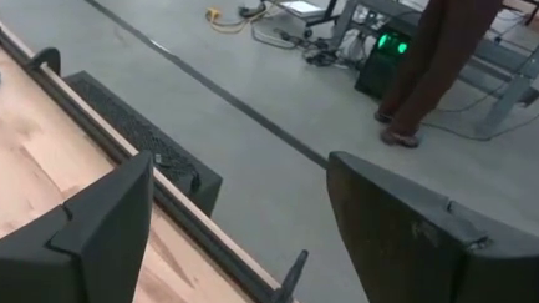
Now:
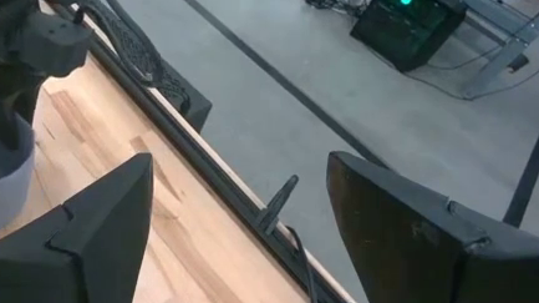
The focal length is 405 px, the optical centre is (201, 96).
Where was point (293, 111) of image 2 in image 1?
[307, 172]
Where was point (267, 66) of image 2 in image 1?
[276, 129]
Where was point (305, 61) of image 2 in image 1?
[313, 120]
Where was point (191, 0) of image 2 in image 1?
[195, 73]
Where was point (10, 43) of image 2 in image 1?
moved
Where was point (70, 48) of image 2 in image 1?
moved
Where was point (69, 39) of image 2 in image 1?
moved
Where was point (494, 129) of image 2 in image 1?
[518, 167]
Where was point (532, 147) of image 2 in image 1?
out of view
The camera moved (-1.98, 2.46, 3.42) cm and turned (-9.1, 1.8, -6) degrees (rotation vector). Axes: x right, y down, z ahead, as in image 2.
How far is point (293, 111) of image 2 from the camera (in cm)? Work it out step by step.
Match in image 1: (307, 172)
Lens distortion: small
With the camera's turn undone = (307, 172) rotated by (9.1, -1.8, 6) degrees = (287, 116)
Parallax in x = 287 − 293 = -6 px, too small to triangulate
Depth ≈ 196.7 cm
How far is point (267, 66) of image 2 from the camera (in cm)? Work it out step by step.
Match in image 1: (276, 129)
Lens distortion: small
With the camera's turn undone = (276, 129) rotated by (9.1, -1.8, 6) degrees = (262, 72)
Parallax in y = 72 − 66 = 6 px, too small to triangulate
Depth ≈ 215.8 cm
